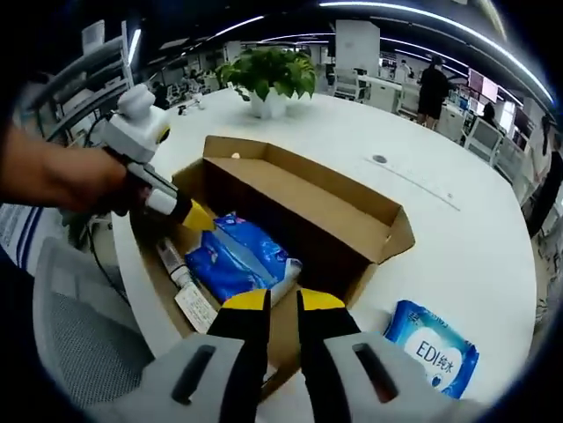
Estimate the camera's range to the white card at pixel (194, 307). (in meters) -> 0.141 meters
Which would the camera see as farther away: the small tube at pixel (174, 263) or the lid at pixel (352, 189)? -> the lid
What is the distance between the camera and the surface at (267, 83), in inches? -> 20.0 inches
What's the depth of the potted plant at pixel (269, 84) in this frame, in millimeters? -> 519 millimeters
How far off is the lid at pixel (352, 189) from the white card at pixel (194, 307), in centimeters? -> 27.9 centimeters
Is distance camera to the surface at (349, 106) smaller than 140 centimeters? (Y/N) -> Y
